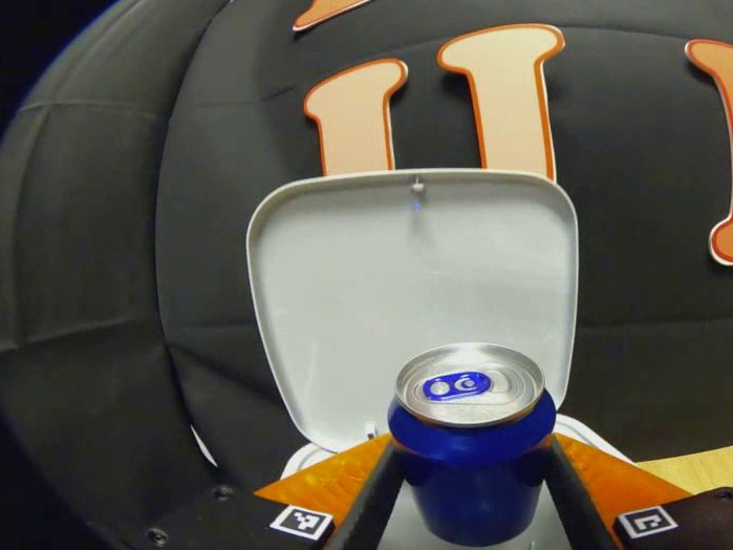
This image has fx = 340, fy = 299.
From this vantage point, how far off is the spot at pixel [482, 237]? In centimeters, please.

19.9 cm.

Could you work out the distance between the spot at pixel [360, 256] and the spot at pixel [260, 181]? In centimeters, please.

36.2 cm.

How far into the scene is the spot at pixel [709, 380], counting from the camera? In centimeters, please.

23.7 cm.

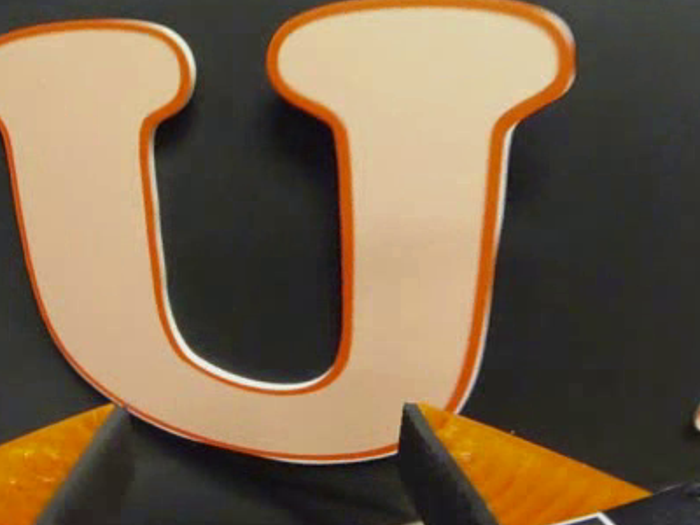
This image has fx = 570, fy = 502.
From this vantage point, how far off is the spot at pixel [347, 387]? In centimeters, please.

33.6 cm.

Could you work out the distance between the spot at pixel [506, 209] and the spot at pixel [53, 410]? In centimeters, please.

36.0 cm.

How far into the scene is the spot at pixel [279, 91], counting from the camera? In centimeters, please.

27.0 cm.

